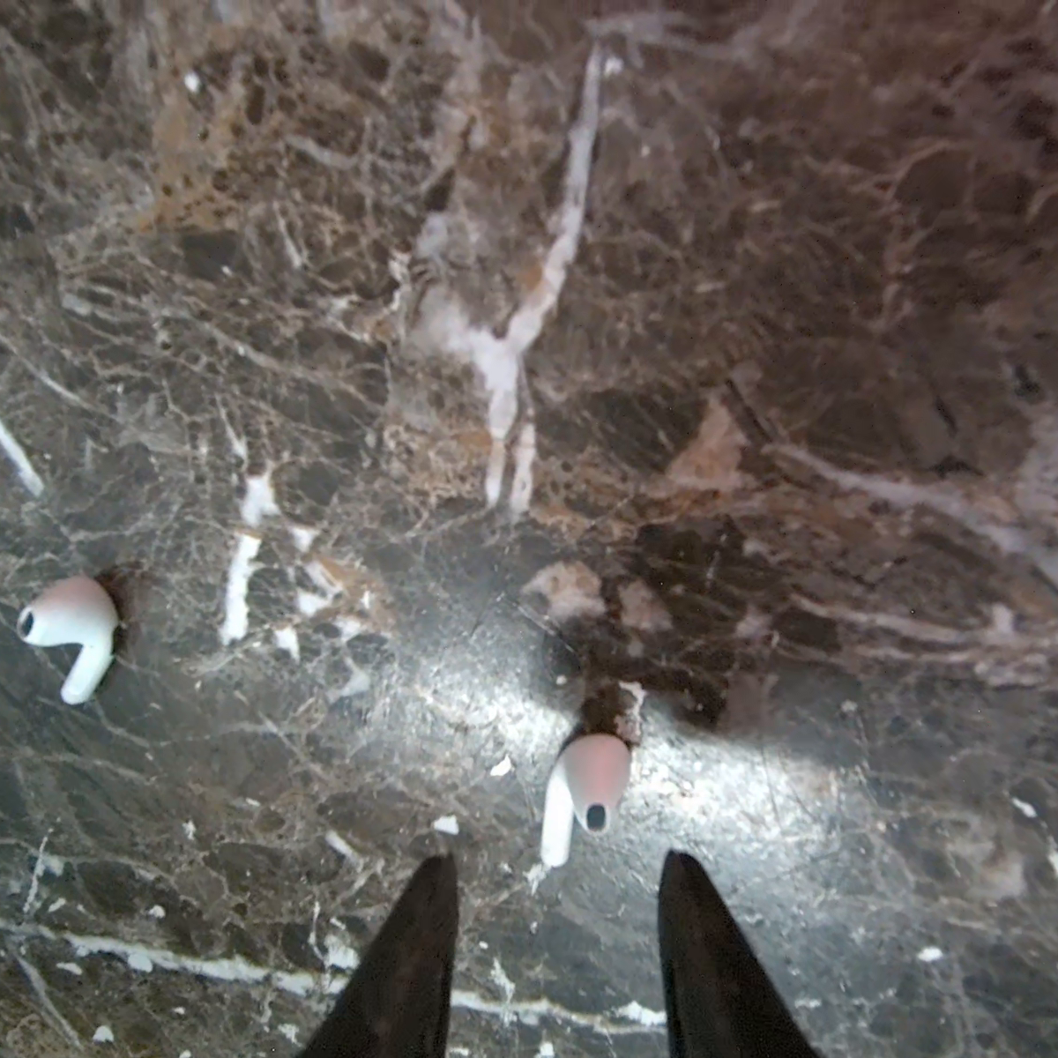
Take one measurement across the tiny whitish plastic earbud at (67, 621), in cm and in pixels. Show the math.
Real size ≈ 2.4 cm
Endpoints: (46, 589), (103, 675)
Size in the image = √((103 - 46)² + (675 - 589)²) = 103 px
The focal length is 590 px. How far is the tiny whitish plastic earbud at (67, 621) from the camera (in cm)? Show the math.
Distance from the camera = focal length × real size / size in the image = 590 × 2.4 / 103 = 13.7 cm
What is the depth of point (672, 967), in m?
0.08
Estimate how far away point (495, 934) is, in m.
0.14
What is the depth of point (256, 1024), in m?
0.16
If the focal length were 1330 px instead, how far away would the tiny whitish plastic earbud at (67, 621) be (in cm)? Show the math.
Distance from the camera = focal length × real size / size in the image = 1330 × 2.4 / 103 = 31.0 cm
